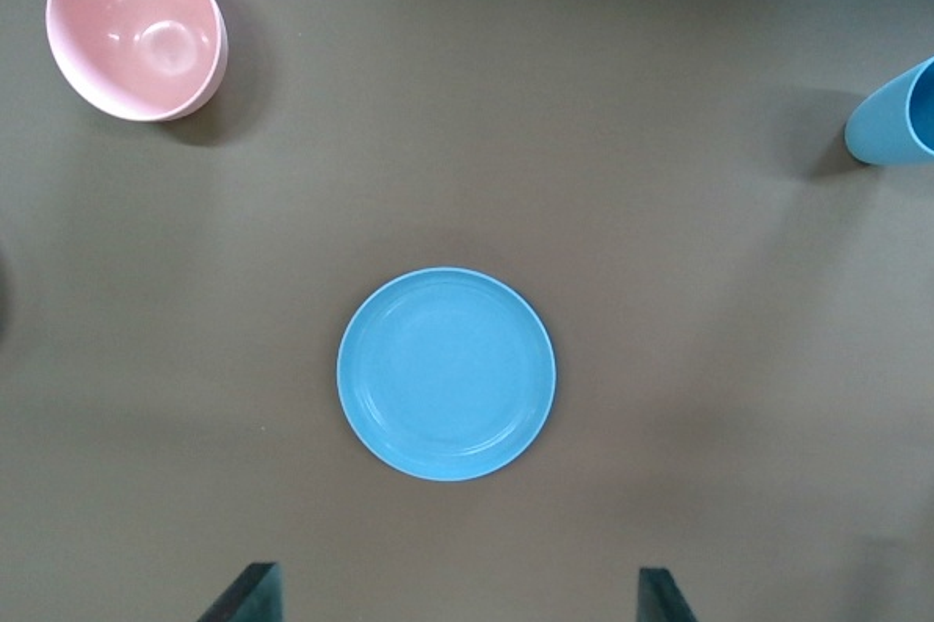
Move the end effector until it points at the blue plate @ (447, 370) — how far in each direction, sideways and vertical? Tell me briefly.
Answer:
Adjust 4.0 cm left and 0.3 cm up.
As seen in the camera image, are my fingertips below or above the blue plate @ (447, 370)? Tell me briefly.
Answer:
The fingertips appear below the blue plate @ (447, 370) in the camera image.
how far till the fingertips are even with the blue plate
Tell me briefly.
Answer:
About 41.4 cm along the axis.
